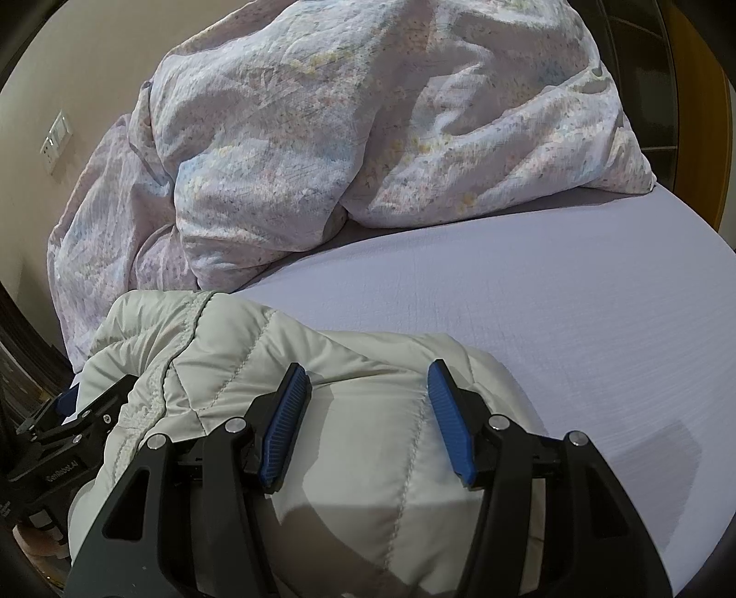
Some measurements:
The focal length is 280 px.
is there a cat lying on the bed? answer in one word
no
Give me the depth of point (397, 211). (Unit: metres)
Around 0.253m.
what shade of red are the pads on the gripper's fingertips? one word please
blue
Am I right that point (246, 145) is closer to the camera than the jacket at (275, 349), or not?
Nope
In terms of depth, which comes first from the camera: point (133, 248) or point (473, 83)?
The closer one is point (473, 83).
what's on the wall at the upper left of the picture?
a white switch or socket panel
